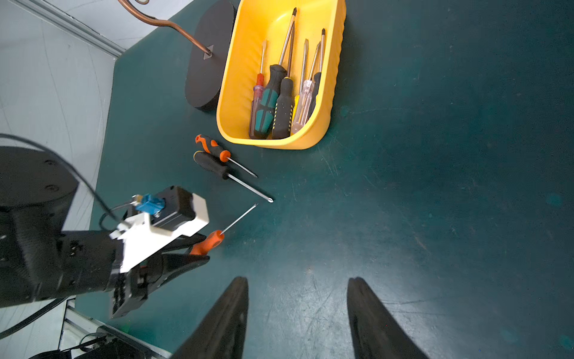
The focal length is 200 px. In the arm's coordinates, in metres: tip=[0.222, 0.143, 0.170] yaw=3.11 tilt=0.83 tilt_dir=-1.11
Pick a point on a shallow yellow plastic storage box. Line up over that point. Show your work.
Shallow yellow plastic storage box: pixel (264, 16)
Going straight down, the gripper lands at: (354, 255)
Offset right in the image ~ -0.116 m
Offset up in the image ~ 0.354 m
Image right, in the arm's axes = (cos(yaw), sin(yaw)) = (cos(3.11), sin(3.11)) = (-1.000, 0.032)
Image up, in the arm's axes = (-sin(yaw), cos(yaw)) = (-0.032, -1.000)
Move = offset right * image right + offset up * image up = -0.116 * (-1.000, 0.032) + 0.354 * (-0.032, -1.000) = (0.105, -0.358) m
Target = tip + move = (0.222, 0.143) + (0.105, -0.358) = (0.327, -0.215) m
Length of the move = sqrt(0.105**2 + (-0.358)**2) = 0.373 m
Already lined up (within 0.02 m)? 0.373 >= 0.02, so no
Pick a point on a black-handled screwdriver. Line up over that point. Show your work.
Black-handled screwdriver: pixel (210, 163)
Going straight down, the gripper lands at: (354, 255)
Offset right in the image ~ -0.229 m
Offset up in the image ~ 0.131 m
Image right, in the arm's axes = (cos(yaw), sin(yaw)) = (cos(3.11), sin(3.11)) = (-1.000, 0.032)
Image up, in the arm's axes = (-sin(yaw), cos(yaw)) = (-0.032, -1.000)
Move = offset right * image right + offset up * image up = -0.229 * (-1.000, 0.032) + 0.131 * (-0.032, -1.000) = (0.225, -0.138) m
Target = tip + move = (0.222, 0.143) + (0.225, -0.138) = (0.447, 0.005) m
Length of the move = sqrt(0.225**2 + (-0.138)**2) = 0.264 m
Already lined up (within 0.02 m)? 0.264 >= 0.02, so no
